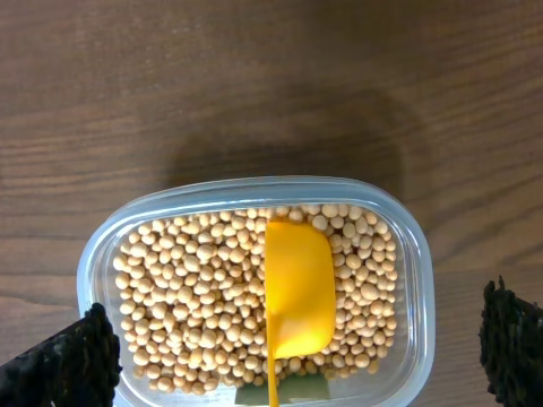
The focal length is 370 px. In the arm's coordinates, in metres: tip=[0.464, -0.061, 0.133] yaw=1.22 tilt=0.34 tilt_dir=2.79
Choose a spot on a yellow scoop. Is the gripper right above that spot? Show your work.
Yellow scoop: at (299, 286)
Where the gripper would land: (287, 266)
Offset right in the picture ≈ 0.005 m
Offset up in the picture ≈ -0.009 m
Picture right, in the arm's axes = (cos(yaw), sin(yaw)) = (cos(1.22), sin(1.22)) = (0.344, 0.939)
Picture up, in the arm's axes = (-sin(yaw), cos(yaw)) = (-0.939, 0.344)
Move = offset right × picture right + offset up × picture up = 0.005 × (0.344, 0.939) + (-0.009) × (-0.939, 0.344) = (0.010, 0.002) m
Target = tip + move = (0.464, -0.061) + (0.010, 0.002) = (0.474, -0.059) m
Distance to move = √(0.010² + 0.002²) = 0.010 m
Lined up (within 0.02 m)? 0.010 < 0.02, so yes
